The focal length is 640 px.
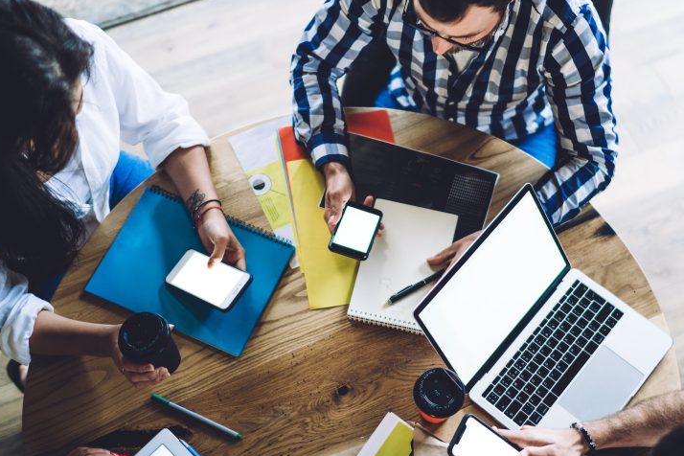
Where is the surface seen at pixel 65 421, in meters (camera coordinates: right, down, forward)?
(-0.55, 0.39, 1.30)

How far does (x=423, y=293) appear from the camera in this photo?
1.34 meters

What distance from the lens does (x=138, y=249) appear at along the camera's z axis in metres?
1.43

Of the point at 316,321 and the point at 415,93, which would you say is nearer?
the point at 316,321

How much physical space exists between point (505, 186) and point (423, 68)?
38 centimetres

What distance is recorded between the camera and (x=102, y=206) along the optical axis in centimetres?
170

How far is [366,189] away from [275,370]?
0.46 metres

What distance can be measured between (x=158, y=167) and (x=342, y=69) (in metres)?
0.52

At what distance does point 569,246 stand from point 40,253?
1141 millimetres

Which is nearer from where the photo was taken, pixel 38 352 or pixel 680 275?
pixel 38 352

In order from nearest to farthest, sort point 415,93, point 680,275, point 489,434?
1. point 489,434
2. point 415,93
3. point 680,275

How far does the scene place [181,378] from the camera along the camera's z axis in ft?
4.31

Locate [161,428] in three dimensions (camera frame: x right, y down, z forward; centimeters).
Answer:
(-36, 40, 127)

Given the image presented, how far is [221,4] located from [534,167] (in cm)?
185

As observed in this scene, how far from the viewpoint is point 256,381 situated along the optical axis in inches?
51.3

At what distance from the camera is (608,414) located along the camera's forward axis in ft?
4.04

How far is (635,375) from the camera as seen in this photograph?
1258 millimetres

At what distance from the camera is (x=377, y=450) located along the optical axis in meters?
1.22

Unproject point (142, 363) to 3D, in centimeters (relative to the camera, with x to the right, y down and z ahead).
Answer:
(-38, 26, 123)

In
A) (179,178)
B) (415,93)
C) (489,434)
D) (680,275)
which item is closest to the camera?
(489,434)

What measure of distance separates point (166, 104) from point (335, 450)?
0.93 metres

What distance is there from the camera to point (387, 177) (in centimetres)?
148
